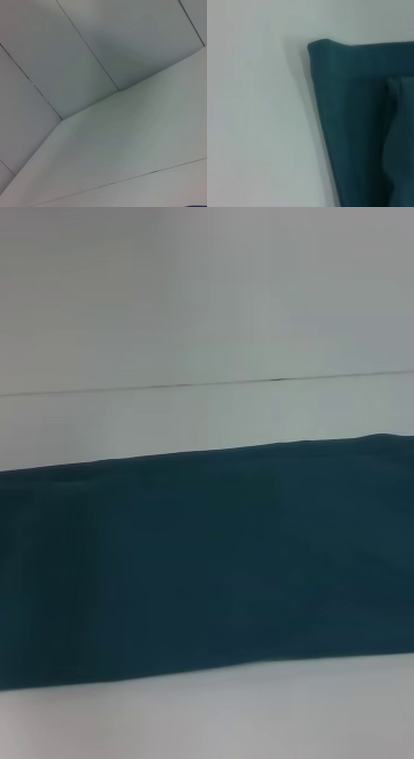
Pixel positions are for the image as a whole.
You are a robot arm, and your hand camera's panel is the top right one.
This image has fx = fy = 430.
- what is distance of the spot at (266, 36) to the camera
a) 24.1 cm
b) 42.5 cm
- a
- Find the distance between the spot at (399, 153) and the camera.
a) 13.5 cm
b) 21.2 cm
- b
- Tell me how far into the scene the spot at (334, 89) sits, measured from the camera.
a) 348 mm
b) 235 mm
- b
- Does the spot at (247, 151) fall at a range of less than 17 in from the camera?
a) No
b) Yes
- b
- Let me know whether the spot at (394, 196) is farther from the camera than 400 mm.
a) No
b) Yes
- a
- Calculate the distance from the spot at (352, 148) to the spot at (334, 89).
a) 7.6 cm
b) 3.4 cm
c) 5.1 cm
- b
